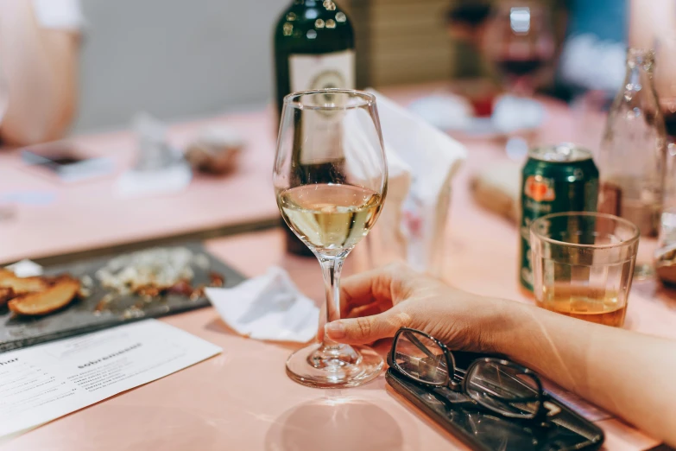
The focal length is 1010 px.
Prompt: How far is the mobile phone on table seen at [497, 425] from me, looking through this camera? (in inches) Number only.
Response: 25.2

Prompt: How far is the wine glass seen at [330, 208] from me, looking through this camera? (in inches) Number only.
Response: 27.0

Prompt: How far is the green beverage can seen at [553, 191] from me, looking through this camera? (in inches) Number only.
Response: 31.2

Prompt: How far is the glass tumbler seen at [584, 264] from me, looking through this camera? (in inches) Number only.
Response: 29.0

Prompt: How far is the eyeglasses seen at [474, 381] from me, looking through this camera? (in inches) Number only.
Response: 26.1

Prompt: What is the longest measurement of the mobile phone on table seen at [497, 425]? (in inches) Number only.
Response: 5.4

